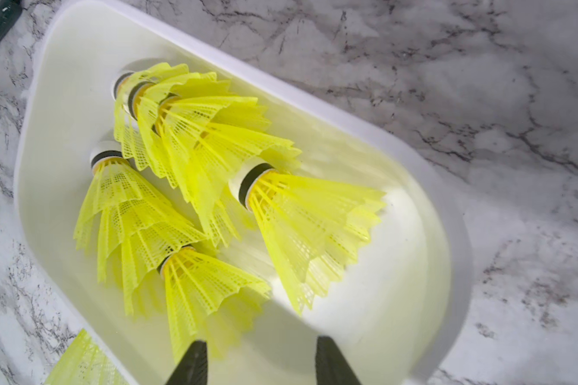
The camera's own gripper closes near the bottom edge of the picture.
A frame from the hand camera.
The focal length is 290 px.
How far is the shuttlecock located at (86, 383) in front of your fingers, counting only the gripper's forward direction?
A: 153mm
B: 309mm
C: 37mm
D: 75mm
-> D: 75mm
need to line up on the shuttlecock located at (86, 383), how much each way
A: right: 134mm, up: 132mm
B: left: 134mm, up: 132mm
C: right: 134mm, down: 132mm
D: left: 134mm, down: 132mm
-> D: left: 134mm, down: 132mm
